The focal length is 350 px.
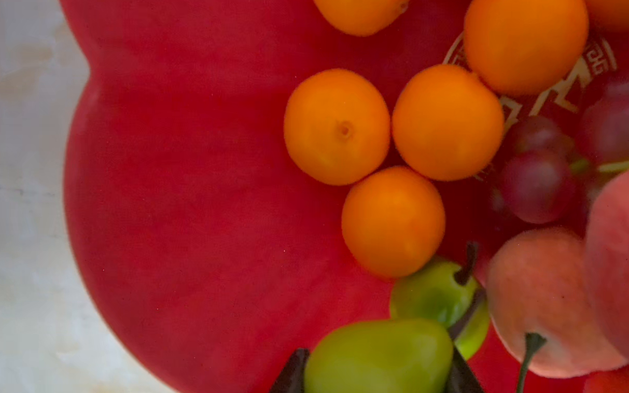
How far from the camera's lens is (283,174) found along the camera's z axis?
0.388 feet

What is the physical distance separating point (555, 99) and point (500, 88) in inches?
1.26

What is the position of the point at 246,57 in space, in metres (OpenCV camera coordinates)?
(-0.020, -0.040, 0.107)

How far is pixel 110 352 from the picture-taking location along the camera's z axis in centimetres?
17.8

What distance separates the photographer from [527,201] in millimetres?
84

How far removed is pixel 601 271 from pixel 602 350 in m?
0.031

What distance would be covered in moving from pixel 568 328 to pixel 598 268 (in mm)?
25

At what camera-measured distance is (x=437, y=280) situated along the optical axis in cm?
10.2

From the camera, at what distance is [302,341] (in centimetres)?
11.0

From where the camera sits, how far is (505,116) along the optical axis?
0.349ft

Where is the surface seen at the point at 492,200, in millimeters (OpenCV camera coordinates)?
(56, 1, 102)

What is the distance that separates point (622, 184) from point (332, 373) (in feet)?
0.237

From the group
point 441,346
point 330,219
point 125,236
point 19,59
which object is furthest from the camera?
point 19,59

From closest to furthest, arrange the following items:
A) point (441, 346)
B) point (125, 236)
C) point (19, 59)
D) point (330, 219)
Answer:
point (441, 346)
point (125, 236)
point (330, 219)
point (19, 59)

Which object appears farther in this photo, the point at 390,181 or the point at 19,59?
the point at 19,59

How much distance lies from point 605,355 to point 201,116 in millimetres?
124

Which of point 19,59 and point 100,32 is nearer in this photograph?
point 100,32

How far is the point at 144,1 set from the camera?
9.2cm

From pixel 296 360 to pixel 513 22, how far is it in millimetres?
97

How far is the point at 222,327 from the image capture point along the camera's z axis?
107mm

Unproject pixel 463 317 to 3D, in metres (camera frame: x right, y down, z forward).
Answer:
(0.042, 0.031, 0.094)

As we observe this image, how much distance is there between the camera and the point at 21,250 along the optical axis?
17.8cm

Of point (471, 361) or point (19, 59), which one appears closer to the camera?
point (471, 361)
